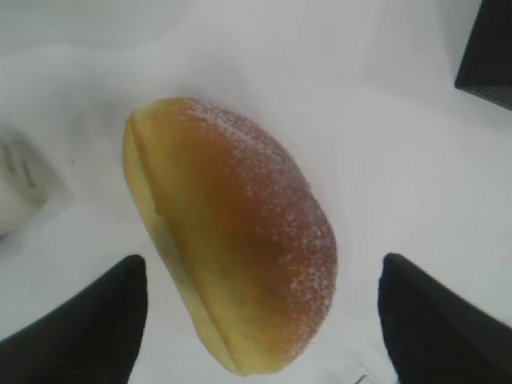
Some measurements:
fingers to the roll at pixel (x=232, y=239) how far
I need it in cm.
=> 1.6 cm
